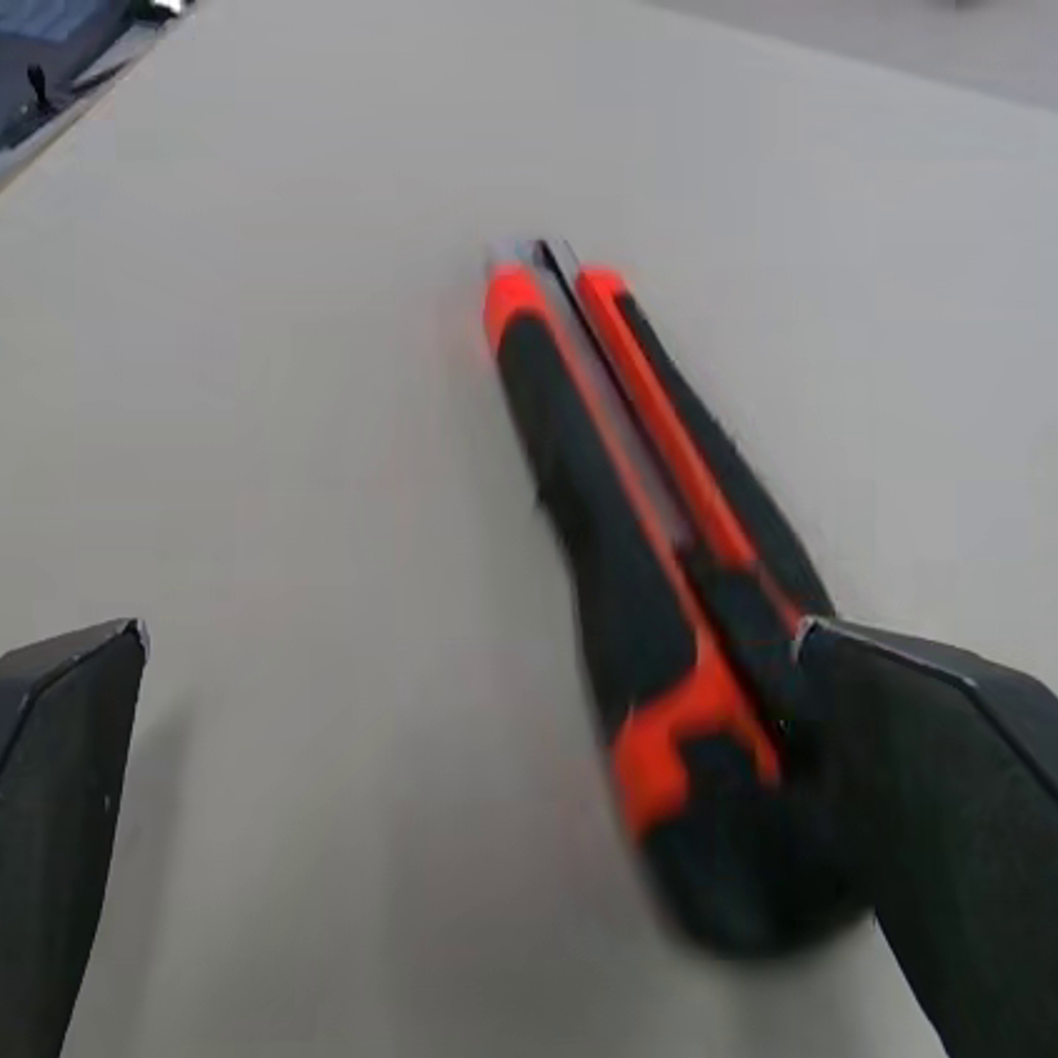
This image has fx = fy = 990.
(1) Would you mind estimating how wide the orange-black utility knife is (centimeters)?
Solution: The span of the orange-black utility knife from edge to edge is 3.6 centimeters.
(2) i need the depth for the orange-black utility knife
In centimeters, please.
Solution: The depth of the orange-black utility knife is 14.1 centimeters.
